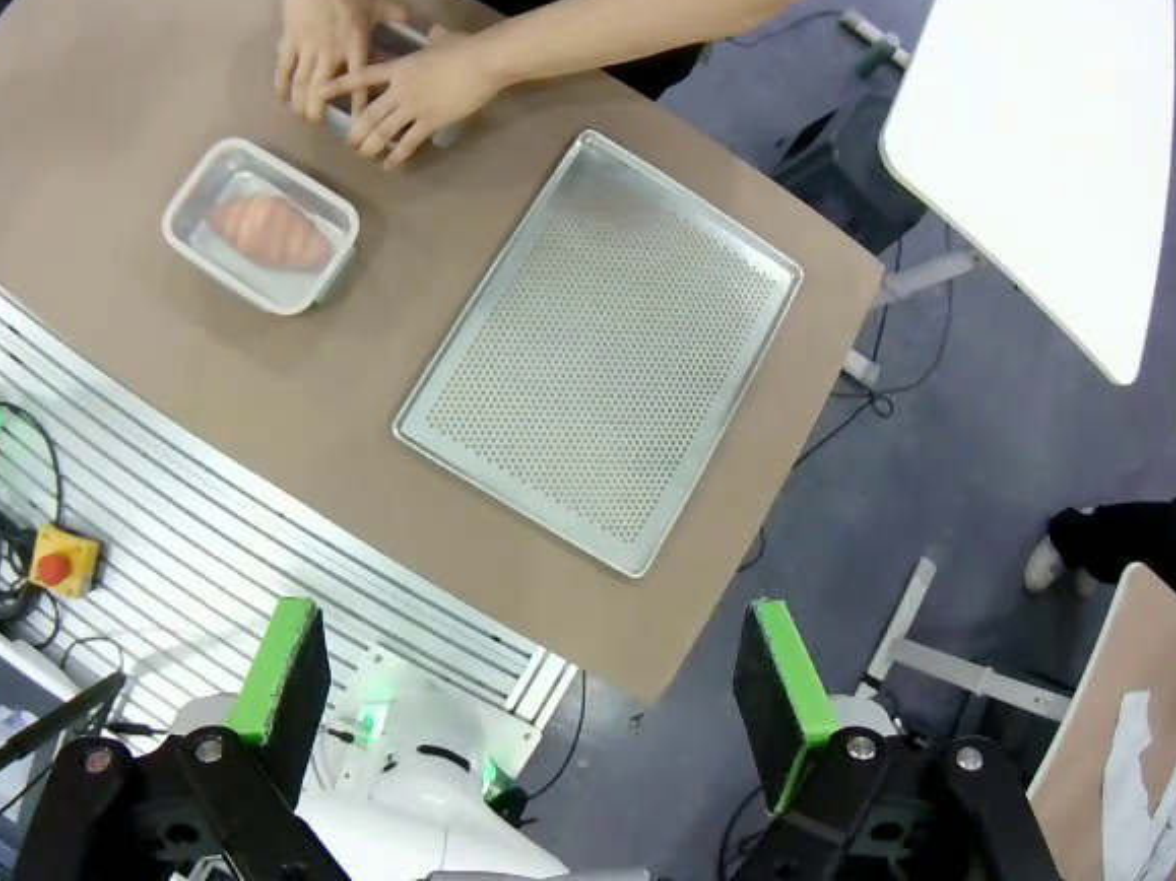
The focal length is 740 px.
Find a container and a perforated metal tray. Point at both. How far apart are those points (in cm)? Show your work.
Container: at (234, 171), depth: about 73.1 cm
Perforated metal tray: at (581, 388), depth: about 77.7 cm
Difference in the image plane: about 44.5 cm
Depth difference = 77.7 - 73.1 = 4.6 cm
Distance = sqrt(difference in the image plane^2 + depth difference^2) = sqrt(44.5^2 + 4.6^2) = 44.7 cm
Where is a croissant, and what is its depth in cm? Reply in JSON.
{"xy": [260, 226], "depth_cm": 70.4}
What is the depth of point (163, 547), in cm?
83.7
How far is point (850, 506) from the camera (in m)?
1.74
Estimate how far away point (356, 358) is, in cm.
75.1
